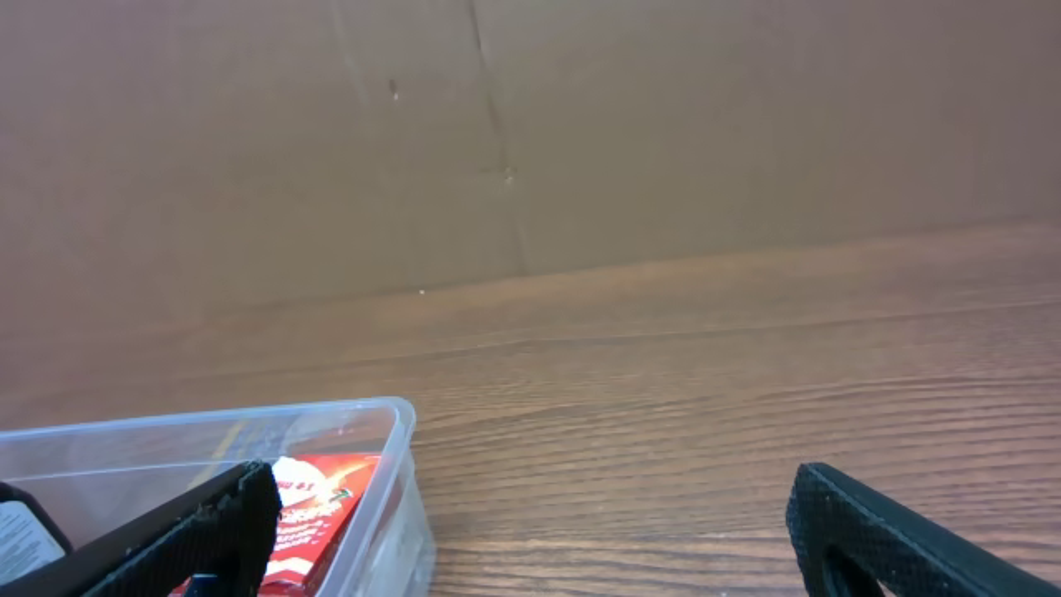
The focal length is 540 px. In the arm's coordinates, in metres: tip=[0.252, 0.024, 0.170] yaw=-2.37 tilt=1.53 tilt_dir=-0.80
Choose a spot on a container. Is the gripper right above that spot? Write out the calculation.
Container: at (101, 471)
Where the gripper would land: below the picture
Gap right in the picture ≈ -0.290 m
Gap up in the picture ≈ 0.176 m
Picture right, in the arm's axes = (cos(yaw), sin(yaw)) = (cos(-2.37), sin(-2.37)) = (-0.717, -0.697)
Picture up, in the arm's axes = (-sin(yaw), cos(yaw)) = (0.697, -0.717)
Move = gap right * picture right + gap up * picture up = -0.290 * (-0.717, -0.697) + 0.176 * (0.697, -0.717) = (0.331, 0.076) m
Goal = tip + move = (0.252, 0.024) + (0.331, 0.076) = (0.583, 0.100) m
Distance to move = sqrt(0.331^2 + 0.076^2) = 0.340 m
Lined up (within 0.02 m)? 0.340 >= 0.02, so no
